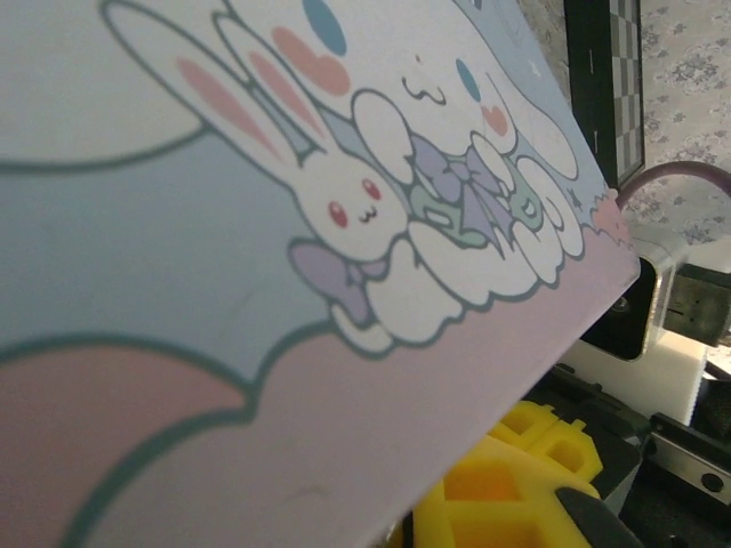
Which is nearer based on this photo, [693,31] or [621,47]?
[621,47]

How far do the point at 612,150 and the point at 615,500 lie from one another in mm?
427

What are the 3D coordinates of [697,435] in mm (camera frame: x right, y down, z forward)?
(113, 56, 153)

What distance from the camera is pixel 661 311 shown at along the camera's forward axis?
0.473ft

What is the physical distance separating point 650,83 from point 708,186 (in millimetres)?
166

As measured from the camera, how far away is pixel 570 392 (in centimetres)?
16.8

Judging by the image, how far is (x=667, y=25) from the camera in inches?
23.89

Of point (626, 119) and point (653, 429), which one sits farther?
point (626, 119)

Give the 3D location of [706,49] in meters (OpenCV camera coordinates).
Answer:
(0.444, -0.298, 0.588)

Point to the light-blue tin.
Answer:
[230,228]

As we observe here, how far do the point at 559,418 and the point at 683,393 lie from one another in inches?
1.78

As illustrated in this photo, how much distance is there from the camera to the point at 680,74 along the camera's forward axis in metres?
0.609

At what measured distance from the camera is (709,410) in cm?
20.3

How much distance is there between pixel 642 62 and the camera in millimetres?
631

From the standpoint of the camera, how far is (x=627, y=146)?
20.12 inches

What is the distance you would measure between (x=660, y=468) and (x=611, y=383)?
0.032m

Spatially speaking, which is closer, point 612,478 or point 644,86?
point 612,478

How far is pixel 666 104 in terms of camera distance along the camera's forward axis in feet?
2.051
